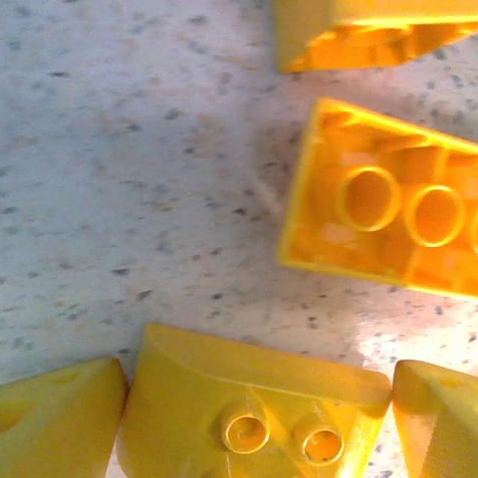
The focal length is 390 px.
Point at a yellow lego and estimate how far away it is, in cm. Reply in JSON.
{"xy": [219, 407], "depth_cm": 7.9}
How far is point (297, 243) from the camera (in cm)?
7.4
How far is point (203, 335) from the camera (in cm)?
9.3
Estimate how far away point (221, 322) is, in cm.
9.6
